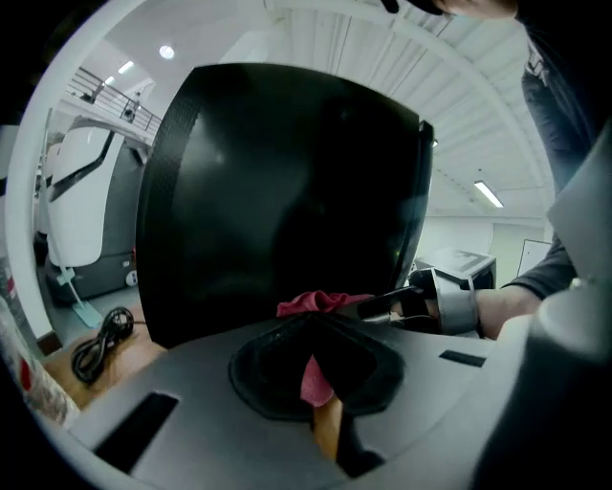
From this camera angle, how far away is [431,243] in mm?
4297
